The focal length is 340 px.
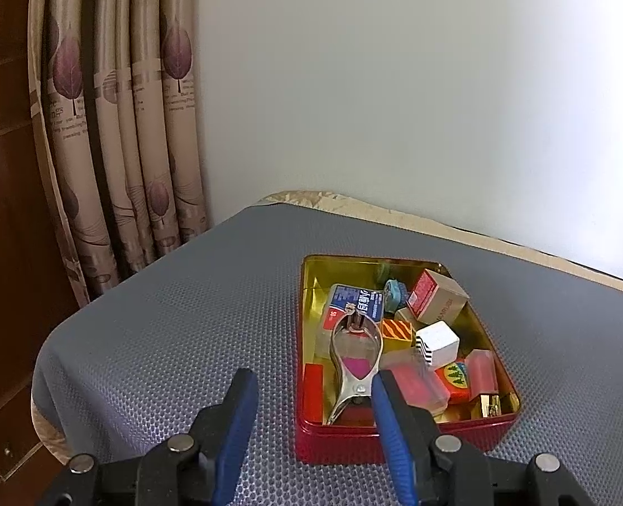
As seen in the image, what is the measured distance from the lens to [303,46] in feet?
2.06

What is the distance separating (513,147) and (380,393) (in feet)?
2.02

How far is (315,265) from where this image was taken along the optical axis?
40.7cm

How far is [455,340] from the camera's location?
0.901ft

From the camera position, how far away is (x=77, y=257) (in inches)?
24.94

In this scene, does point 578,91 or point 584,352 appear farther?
point 578,91

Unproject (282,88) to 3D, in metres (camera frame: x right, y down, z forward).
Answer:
(-0.063, -0.361, 0.688)

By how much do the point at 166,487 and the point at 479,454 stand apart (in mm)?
73

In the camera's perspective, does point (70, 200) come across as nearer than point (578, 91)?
No

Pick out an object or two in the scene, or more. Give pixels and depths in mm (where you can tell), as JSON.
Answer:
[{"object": "blue packet", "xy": [357, 302]}, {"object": "metal clip", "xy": [354, 367], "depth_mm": 261}, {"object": "white cube", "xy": [438, 342], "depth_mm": 277}, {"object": "brown box", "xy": [438, 295], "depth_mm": 323}, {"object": "red tin", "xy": [343, 446], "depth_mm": 208}]

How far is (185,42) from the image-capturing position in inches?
26.58

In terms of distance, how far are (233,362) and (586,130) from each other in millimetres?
691

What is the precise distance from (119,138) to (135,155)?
0.06m

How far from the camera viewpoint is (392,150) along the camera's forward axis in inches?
25.78

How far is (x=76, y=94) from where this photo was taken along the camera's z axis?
50.6 cm

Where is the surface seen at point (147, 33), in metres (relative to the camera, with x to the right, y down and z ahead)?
(-0.364, -0.505, 0.594)

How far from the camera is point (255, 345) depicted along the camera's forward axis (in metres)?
0.34

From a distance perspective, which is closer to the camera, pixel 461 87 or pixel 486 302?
pixel 486 302
